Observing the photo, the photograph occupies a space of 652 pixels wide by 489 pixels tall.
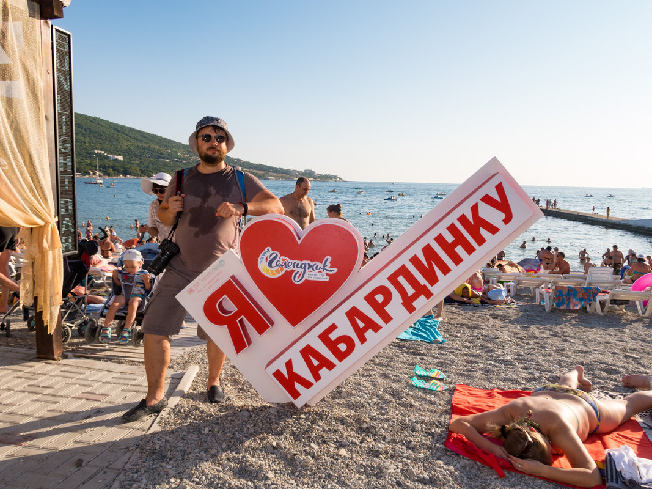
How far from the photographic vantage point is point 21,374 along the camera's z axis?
3.51m

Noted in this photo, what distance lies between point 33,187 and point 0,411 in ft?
5.93

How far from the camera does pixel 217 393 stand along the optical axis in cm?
323

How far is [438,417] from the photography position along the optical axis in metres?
3.18

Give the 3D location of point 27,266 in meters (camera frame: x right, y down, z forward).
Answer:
(-2.73, 0.20, 3.62)

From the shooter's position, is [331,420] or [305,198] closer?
[331,420]

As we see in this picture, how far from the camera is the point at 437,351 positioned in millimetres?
4966

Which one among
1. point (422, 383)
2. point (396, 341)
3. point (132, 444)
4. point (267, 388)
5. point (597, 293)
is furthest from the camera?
point (597, 293)

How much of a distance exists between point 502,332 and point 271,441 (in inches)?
180

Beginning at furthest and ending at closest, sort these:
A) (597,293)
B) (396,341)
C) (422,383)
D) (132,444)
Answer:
(597,293)
(396,341)
(422,383)
(132,444)

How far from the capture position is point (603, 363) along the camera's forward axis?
4669 millimetres

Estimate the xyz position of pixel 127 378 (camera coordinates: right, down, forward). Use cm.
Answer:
(-178, 120, 356)

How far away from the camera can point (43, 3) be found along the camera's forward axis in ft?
11.7

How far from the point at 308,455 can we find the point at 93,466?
1.28 metres

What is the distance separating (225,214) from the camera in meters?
2.75

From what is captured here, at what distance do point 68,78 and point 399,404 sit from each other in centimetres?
448

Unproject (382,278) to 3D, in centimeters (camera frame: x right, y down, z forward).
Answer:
(41, 24, 286)

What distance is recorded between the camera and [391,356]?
4.72m

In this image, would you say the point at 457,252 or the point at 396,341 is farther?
the point at 396,341

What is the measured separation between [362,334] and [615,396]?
2.61m

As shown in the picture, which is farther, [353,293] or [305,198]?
[305,198]

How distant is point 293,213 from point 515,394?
3.63 metres

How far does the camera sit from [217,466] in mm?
2390
